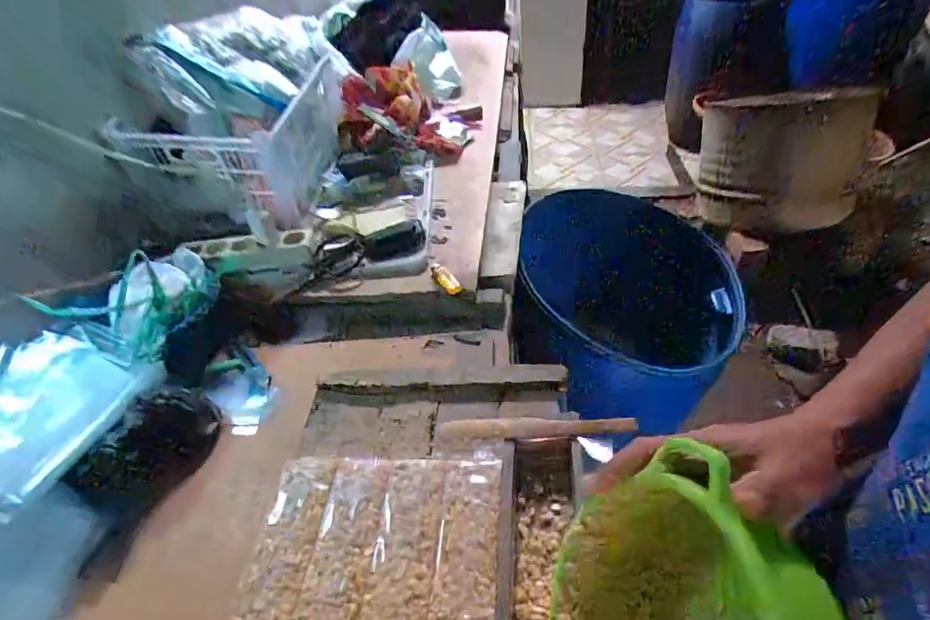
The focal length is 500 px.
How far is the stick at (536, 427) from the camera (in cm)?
56.9
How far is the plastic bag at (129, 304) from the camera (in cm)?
72.2
